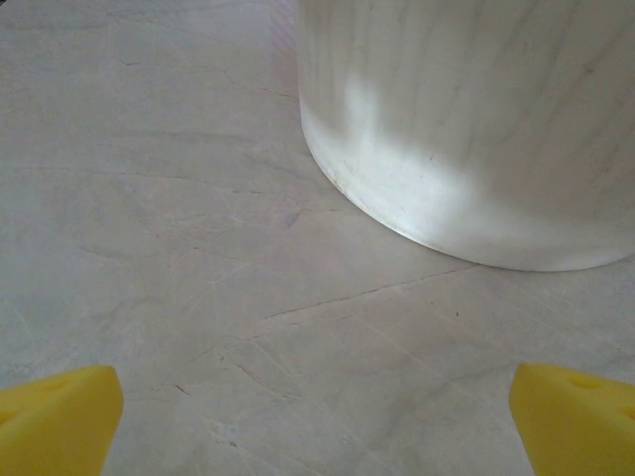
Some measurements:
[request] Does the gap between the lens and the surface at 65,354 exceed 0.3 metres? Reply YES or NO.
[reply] NO
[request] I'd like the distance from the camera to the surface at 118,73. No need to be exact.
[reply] The surface at 118,73 sits about 26 centimetres away.
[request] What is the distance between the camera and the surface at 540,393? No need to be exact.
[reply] It's 8 centimetres away.
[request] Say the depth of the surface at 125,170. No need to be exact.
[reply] Maybe 21 centimetres.
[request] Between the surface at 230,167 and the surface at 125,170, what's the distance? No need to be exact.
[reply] I get 6 centimetres.
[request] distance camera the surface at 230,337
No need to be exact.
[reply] Estimated at 15 centimetres.
